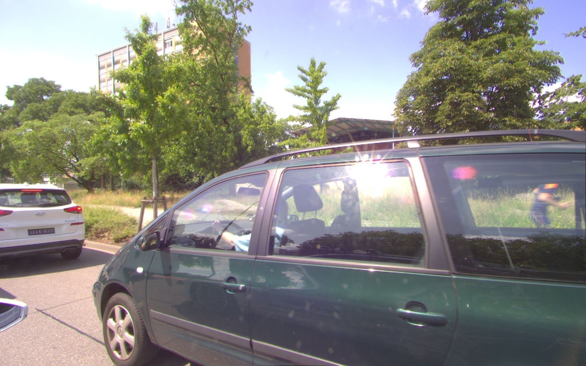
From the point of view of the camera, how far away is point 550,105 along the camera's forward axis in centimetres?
1682

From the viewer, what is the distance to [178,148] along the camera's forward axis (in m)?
20.4

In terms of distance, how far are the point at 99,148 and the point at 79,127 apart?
487 inches

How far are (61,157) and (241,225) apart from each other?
36753 millimetres

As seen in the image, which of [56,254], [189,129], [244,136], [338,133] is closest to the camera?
[56,254]

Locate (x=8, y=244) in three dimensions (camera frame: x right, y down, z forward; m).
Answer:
(-5.07, 0.95, 5.32)

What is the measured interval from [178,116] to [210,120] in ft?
4.95

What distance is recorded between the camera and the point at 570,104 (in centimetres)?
1625

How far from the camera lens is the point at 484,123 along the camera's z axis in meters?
12.3

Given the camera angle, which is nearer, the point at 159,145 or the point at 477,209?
the point at 477,209

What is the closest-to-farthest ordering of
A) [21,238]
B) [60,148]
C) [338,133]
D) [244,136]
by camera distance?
[21,238] → [244,136] → [60,148] → [338,133]

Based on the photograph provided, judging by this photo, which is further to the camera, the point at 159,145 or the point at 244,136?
the point at 244,136

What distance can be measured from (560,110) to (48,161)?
38.5 m

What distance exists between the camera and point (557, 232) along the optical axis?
229cm

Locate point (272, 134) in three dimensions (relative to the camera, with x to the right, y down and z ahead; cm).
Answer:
(-133, -330, 1895)

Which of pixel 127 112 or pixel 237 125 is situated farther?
pixel 237 125

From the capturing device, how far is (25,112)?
49005mm

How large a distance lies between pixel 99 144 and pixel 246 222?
60.4ft

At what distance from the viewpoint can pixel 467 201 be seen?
1.34 m

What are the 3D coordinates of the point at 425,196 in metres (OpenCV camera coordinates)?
(0.59, 0.03, 1.33)

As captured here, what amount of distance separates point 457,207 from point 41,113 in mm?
66949

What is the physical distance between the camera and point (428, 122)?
47.3 feet

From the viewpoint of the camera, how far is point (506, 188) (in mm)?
1323
